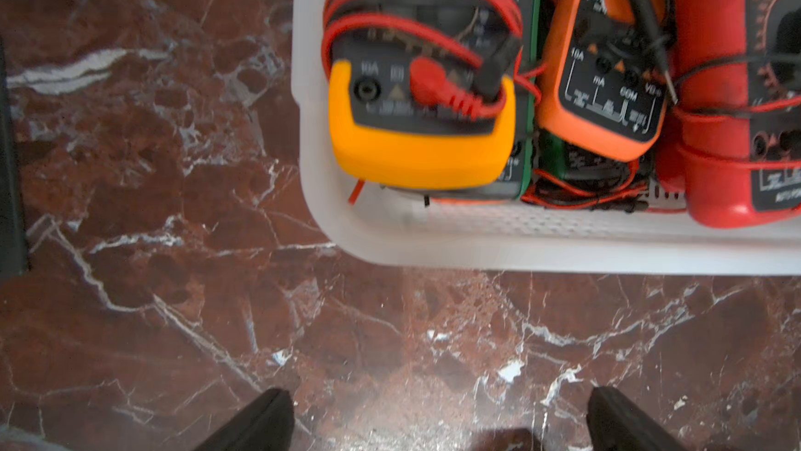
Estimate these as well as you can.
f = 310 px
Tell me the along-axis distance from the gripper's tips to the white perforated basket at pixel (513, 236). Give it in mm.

approx. 64mm

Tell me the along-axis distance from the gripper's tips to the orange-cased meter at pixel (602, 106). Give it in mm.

approx. 122mm

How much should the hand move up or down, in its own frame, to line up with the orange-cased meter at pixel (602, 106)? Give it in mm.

up 67mm

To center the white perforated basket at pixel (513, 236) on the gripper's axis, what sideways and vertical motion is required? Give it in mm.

right 34mm, then up 20mm

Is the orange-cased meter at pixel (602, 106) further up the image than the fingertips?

yes

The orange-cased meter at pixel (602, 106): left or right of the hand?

right

